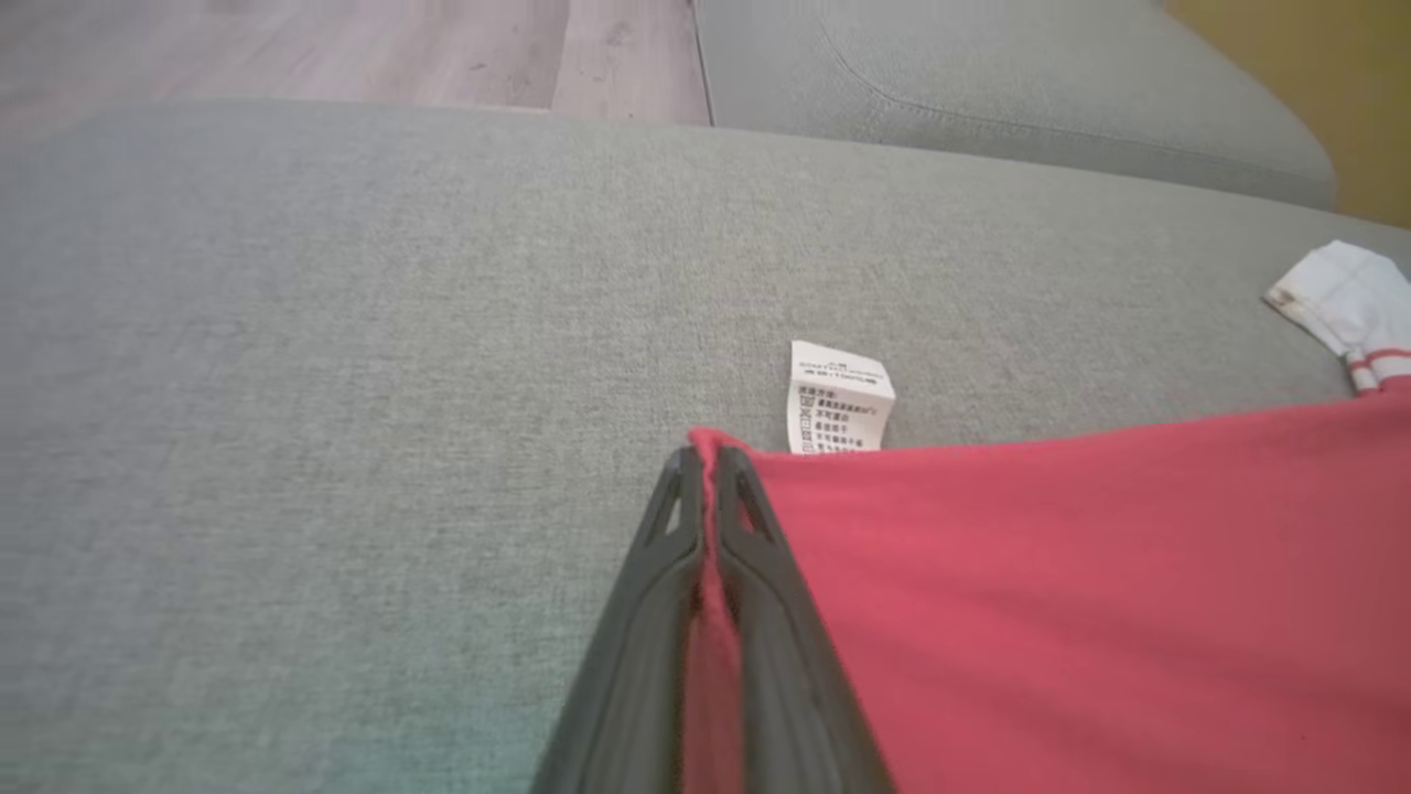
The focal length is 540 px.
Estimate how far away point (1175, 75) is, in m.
0.463
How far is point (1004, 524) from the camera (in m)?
0.131
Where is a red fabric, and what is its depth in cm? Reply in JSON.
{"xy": [1115, 599], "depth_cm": 12.2}
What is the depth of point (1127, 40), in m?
0.481
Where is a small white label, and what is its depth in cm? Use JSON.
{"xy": [840, 384], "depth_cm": 14.3}
